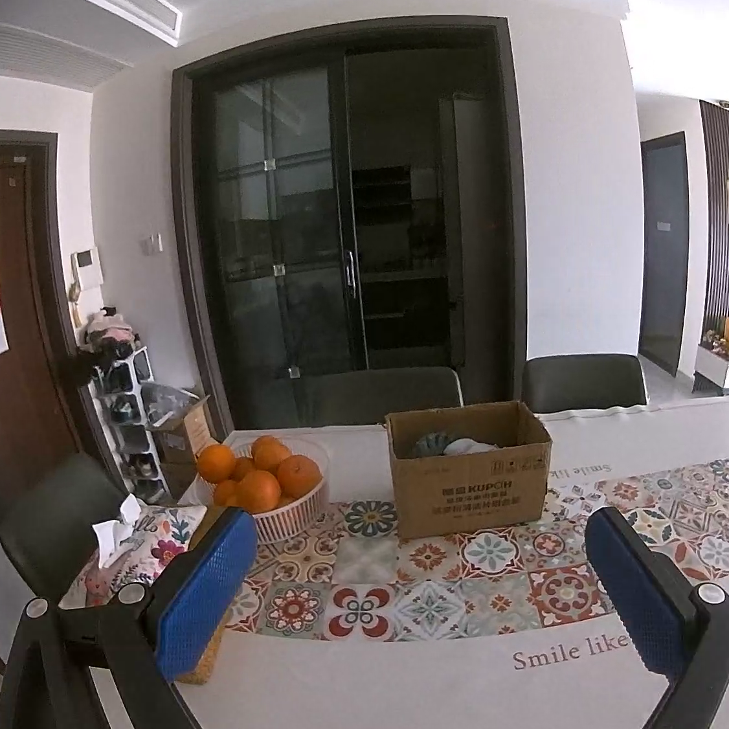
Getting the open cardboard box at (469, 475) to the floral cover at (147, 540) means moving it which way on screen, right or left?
Left
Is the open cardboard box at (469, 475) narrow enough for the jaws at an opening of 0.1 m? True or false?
False
